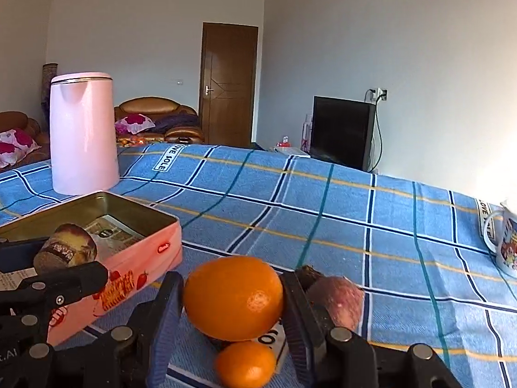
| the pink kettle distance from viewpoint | 41cm. |
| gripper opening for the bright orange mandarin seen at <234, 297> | 4cm. |
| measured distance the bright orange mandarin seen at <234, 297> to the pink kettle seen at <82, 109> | 45cm. |
